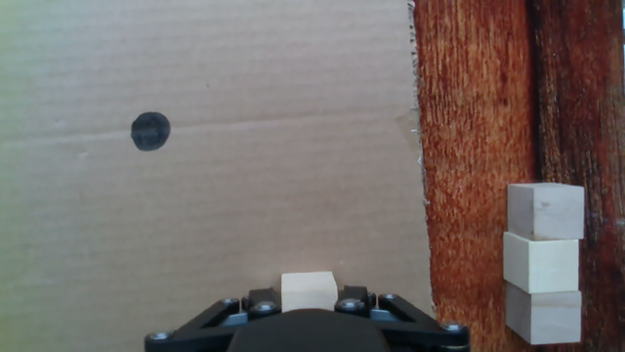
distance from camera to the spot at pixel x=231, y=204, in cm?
Somewhere near 25.7 cm.

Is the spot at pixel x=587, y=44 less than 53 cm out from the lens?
Yes.

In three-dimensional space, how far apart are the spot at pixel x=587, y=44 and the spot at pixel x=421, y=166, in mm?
About 129 mm, straight-line.

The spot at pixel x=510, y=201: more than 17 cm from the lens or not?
Yes.

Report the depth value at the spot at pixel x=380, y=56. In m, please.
Approximately 0.260 m.

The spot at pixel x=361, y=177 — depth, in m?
Estimated at 0.262 m.

